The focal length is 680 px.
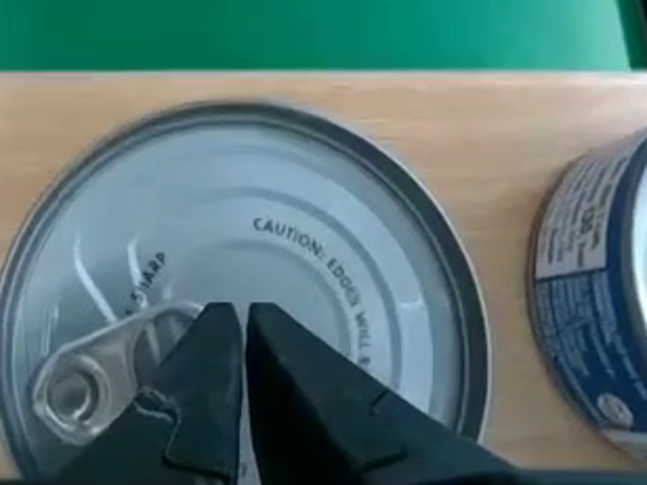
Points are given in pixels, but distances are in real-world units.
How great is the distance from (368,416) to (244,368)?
2.7cm

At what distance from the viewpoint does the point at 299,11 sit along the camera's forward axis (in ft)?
1.09

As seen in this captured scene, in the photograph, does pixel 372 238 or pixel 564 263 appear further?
pixel 564 263

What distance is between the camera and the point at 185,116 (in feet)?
0.39

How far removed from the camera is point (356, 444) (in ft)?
0.22

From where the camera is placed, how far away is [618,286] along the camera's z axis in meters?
0.15

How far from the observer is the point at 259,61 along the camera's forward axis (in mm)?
319

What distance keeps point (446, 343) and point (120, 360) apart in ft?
0.20

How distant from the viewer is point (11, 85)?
0.14 metres

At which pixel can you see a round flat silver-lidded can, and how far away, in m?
(236, 227), 0.120 m

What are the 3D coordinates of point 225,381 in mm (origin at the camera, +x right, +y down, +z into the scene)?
(-11, 16, 77)

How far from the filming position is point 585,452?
0.17 m

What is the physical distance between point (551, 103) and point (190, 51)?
176 mm

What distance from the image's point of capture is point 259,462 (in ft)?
0.32

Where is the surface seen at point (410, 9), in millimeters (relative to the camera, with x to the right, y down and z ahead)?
(42, -118, 355)

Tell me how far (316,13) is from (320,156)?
231 mm

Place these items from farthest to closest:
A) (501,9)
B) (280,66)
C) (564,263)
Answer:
(501,9), (280,66), (564,263)

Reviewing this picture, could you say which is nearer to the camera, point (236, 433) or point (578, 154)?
point (236, 433)
